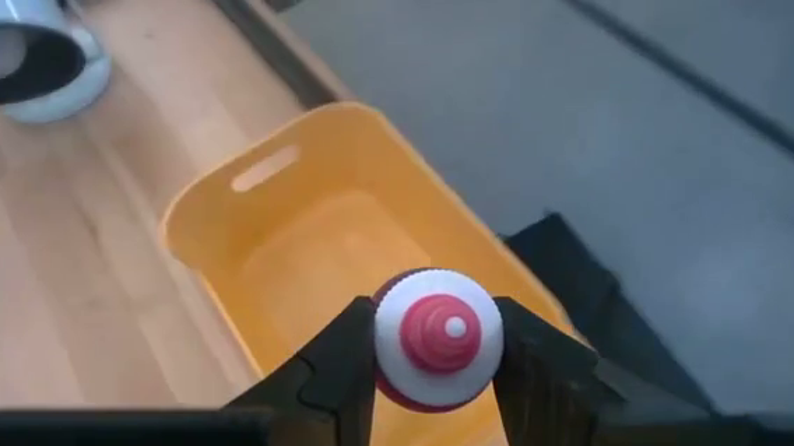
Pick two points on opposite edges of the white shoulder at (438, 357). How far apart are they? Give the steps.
Actual size: about 2.9 cm
Opposite edges: (438, 269), (438, 411)
Size in pixels = 411 - 269 = 142 px
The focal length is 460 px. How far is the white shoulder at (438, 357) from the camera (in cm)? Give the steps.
Distance = focal length * actual size / size in pixels = 460 * 2.9 / 142 = 9.4 cm
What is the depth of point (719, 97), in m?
1.41
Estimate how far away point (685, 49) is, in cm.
149.1
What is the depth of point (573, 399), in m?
0.06
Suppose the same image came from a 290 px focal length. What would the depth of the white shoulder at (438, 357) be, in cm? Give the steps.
Distance = focal length * actual size / size in pixels = 290 * 2.9 / 142 = 5.9 cm
